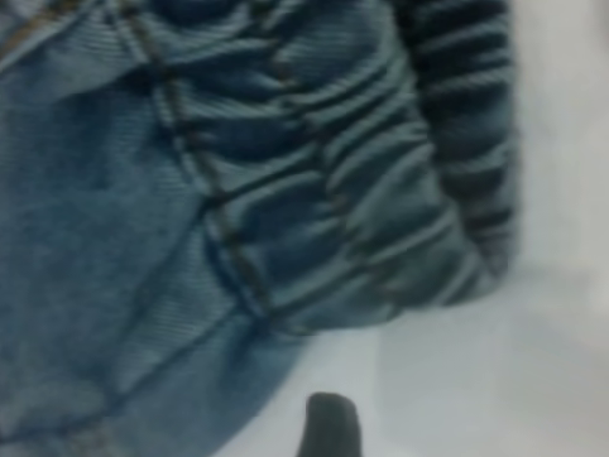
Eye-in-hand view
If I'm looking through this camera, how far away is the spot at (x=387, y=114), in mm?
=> I'd estimate 119 millimeters.
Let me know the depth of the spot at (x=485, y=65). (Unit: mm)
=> Close to 124 millimeters.
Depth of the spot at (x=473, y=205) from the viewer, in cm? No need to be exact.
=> 12 centimeters from the camera.
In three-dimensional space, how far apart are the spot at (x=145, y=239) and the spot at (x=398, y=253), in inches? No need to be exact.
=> About 2 inches.
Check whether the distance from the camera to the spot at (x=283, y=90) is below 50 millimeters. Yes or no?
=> No.
